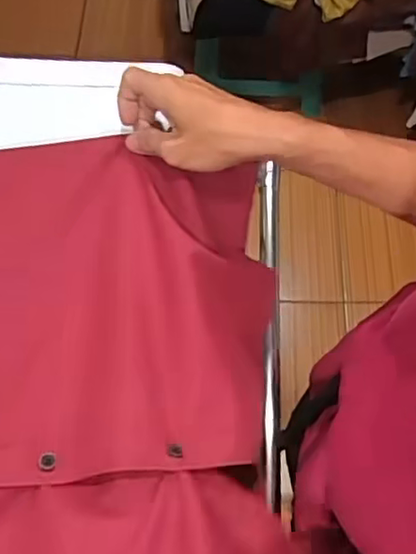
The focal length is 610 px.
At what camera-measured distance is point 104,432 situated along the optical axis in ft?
1.468

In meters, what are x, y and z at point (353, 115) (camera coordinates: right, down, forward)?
(0.432, -0.478, 1.723)

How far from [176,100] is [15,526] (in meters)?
0.312

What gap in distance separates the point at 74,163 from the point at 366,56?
105.0 cm

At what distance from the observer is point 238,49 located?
4.594 ft

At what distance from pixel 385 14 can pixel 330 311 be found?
73.2 cm

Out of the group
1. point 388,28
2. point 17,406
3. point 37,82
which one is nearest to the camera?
point 17,406

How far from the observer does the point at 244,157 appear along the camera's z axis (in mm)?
463

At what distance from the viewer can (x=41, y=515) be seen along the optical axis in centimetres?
42.8

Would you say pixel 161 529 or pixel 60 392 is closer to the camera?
pixel 161 529

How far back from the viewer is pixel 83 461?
442mm

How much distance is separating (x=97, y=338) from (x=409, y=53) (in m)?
1.186

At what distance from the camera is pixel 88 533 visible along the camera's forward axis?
42.1 centimetres

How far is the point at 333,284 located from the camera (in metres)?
1.523

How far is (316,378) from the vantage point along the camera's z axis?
63.8 cm

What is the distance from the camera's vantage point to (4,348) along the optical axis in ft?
1.595

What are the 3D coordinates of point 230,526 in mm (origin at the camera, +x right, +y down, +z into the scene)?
(18, 163, 434)

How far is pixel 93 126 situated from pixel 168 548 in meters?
0.375

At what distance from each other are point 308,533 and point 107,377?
20.1cm

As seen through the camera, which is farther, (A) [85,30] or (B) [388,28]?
(A) [85,30]

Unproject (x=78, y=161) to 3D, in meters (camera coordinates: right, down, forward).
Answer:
(-0.108, -0.101, 0.522)

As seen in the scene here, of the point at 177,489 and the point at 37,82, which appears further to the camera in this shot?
the point at 37,82

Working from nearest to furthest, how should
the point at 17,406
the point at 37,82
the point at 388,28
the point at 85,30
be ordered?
the point at 17,406
the point at 37,82
the point at 388,28
the point at 85,30
